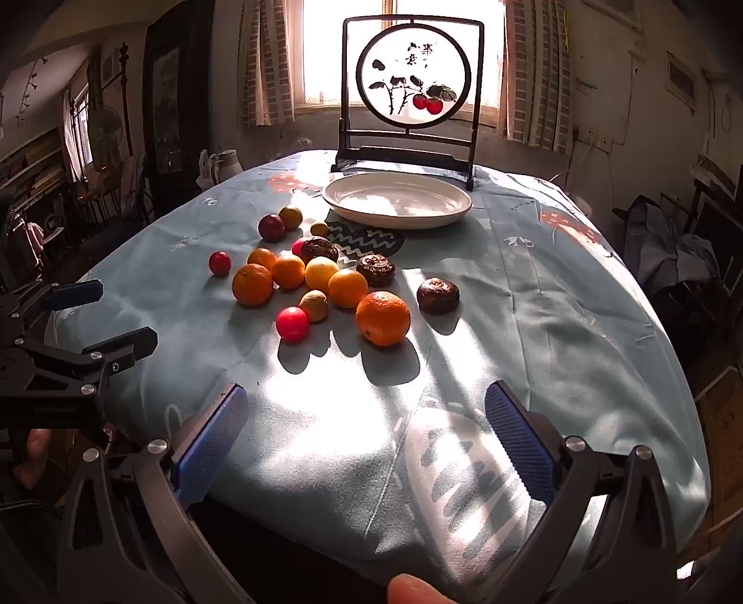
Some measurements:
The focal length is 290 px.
(1) Can you work out the 3D position of the pale jug relative to the camera? Please use x right, y down, z forward and give the numbers in inches.
Solution: (-24.3, -24.0, 41.0)
